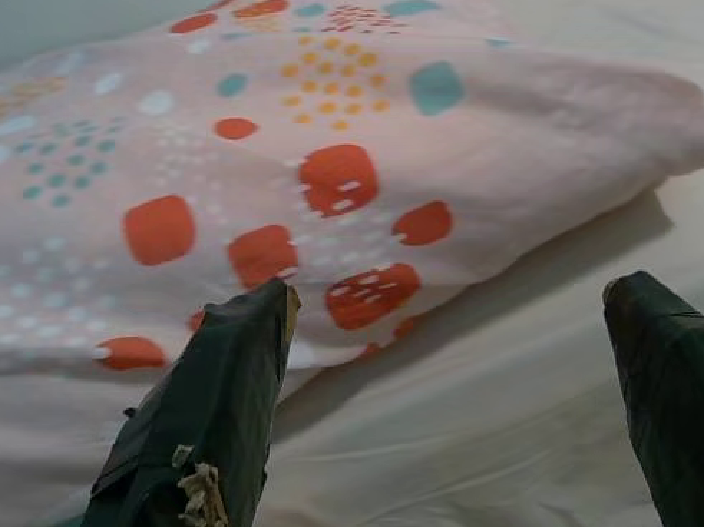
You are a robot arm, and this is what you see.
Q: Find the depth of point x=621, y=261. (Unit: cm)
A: 33.9 centimetres
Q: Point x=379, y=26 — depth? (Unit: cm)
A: 34.5 centimetres
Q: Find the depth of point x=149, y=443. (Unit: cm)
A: 6.7 centimetres
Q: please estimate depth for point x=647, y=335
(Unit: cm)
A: 8.5 centimetres
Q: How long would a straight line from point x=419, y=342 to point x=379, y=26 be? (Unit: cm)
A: 19.0 centimetres
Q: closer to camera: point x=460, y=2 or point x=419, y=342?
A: point x=419, y=342
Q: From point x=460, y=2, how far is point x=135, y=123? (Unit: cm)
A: 24.1 centimetres
